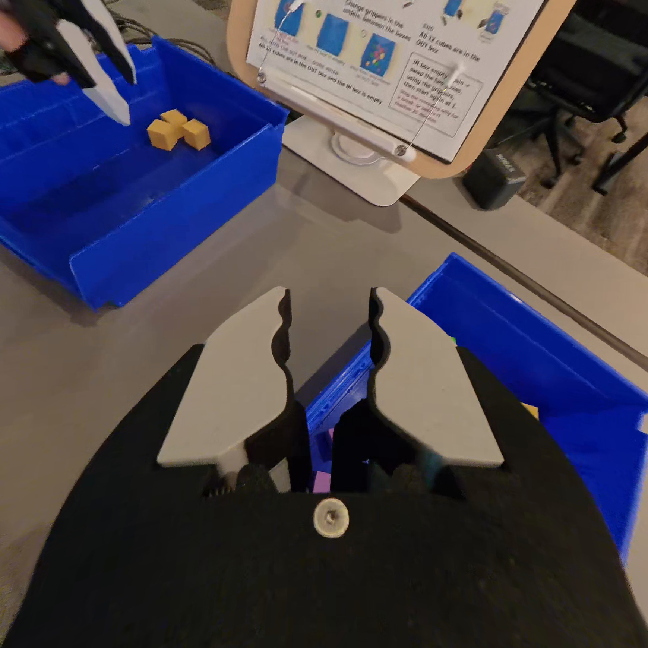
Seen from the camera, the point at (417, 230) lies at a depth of 434 millimetres.
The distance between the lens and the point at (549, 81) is 1436 millimetres.
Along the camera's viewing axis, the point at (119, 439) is 68 millimetres out.
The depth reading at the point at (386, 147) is 328 millimetres.
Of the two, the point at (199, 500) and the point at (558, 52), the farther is the point at (558, 52).
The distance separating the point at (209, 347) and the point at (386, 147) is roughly 331 millimetres.
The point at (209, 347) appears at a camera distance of 93 millimetres.
